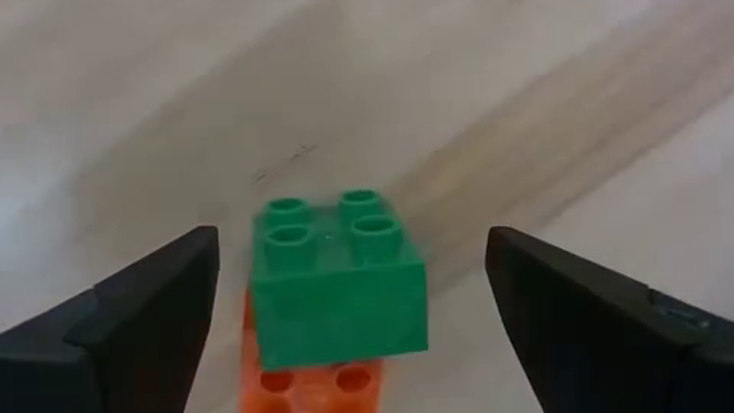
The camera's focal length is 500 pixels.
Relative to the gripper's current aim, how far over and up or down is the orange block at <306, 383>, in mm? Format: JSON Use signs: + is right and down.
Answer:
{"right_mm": -11, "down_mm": 20}
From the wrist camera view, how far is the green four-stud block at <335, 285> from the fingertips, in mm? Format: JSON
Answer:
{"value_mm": 26}
